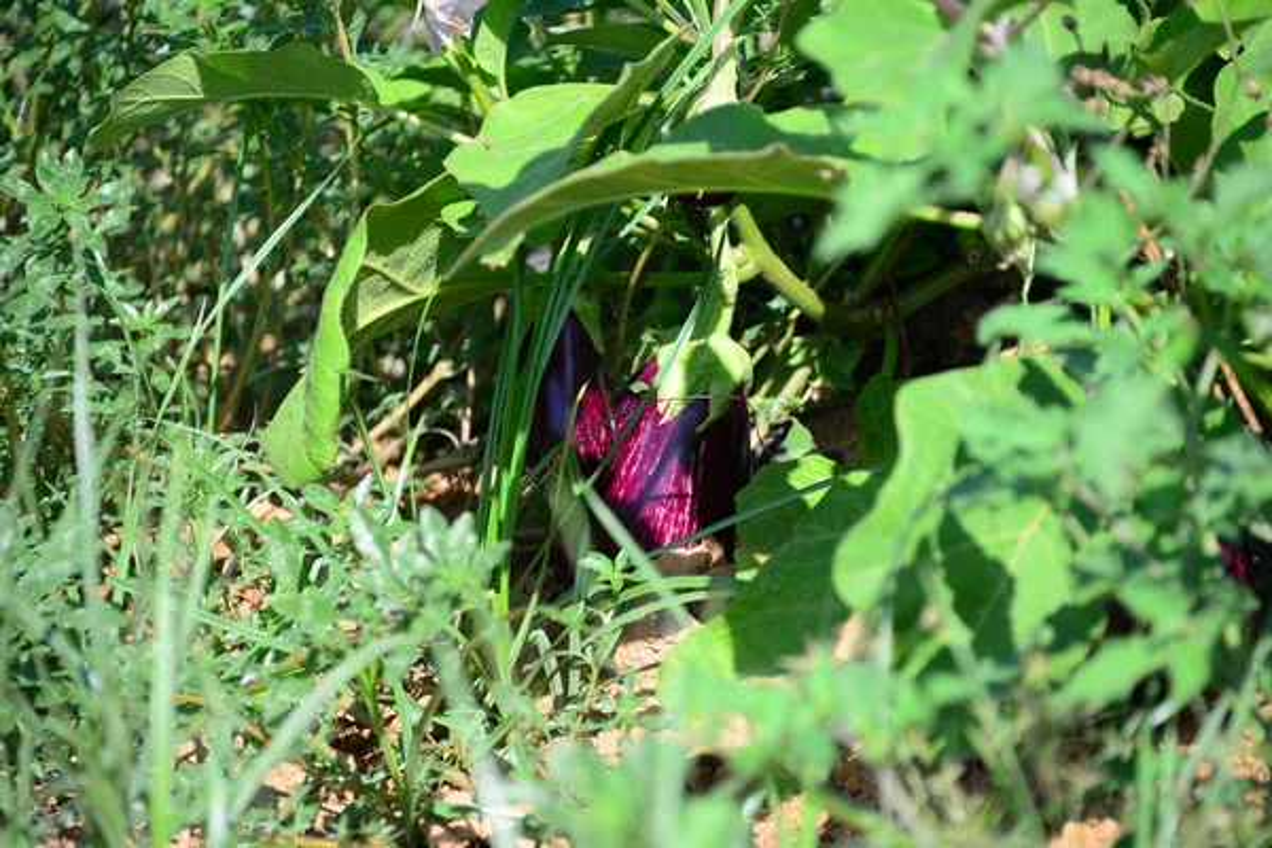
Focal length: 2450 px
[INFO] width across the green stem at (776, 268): 1.3cm.
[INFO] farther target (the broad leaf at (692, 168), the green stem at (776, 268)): The green stem.
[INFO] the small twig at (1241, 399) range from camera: 117.7cm.
